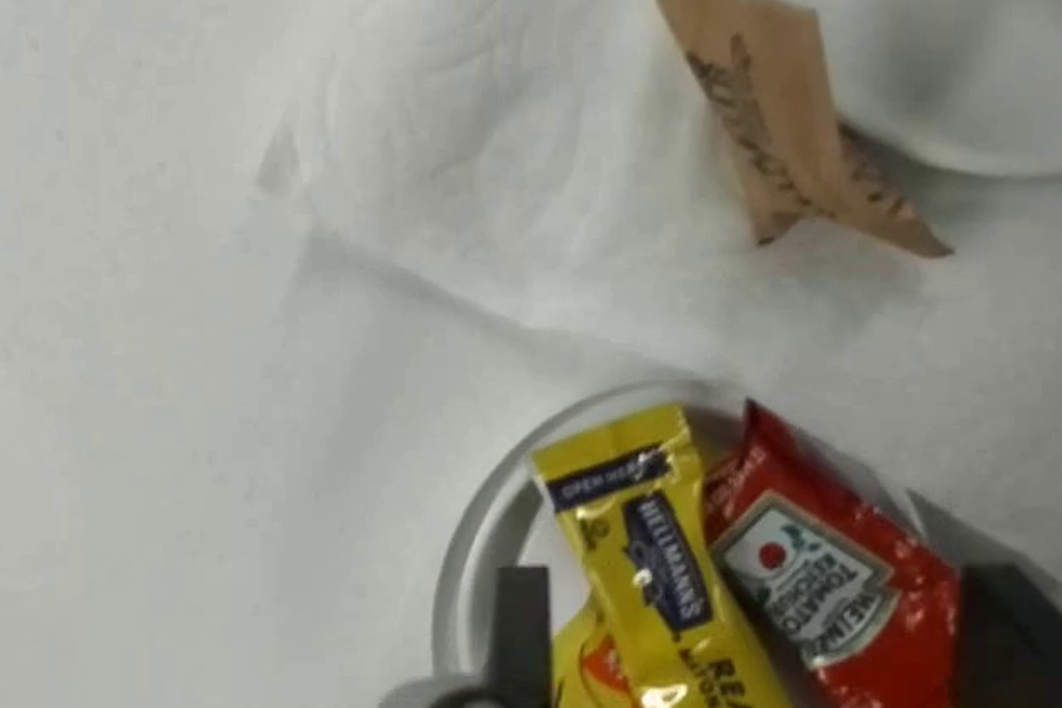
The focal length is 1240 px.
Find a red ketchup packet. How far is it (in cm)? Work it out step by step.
Position in the image: (839, 577)
Edges: (768, 620), (895, 524)
Size in the image = √((895 - 768)² + (620 - 524)²) = 159 px
Physical size ≈ 2.8 cm
Distance = focal length · physical size / size in the image = 1240 · 2.8 / 159 = 21.8 cm
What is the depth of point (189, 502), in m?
0.232
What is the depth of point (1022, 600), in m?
0.150
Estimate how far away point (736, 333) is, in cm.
22.3
